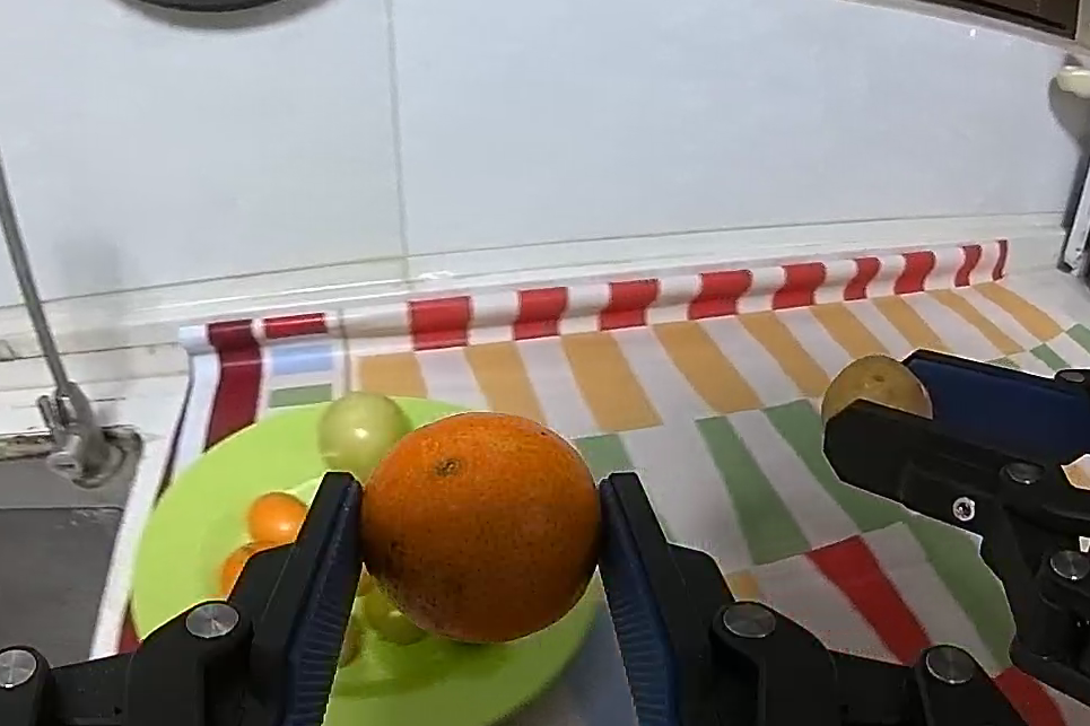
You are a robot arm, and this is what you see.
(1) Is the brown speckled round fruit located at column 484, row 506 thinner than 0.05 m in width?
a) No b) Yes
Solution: b) Yes
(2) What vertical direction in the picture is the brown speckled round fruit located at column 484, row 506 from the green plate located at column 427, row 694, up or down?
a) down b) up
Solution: b) up
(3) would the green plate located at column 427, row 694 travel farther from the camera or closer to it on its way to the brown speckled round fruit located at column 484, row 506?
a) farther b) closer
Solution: b) closer
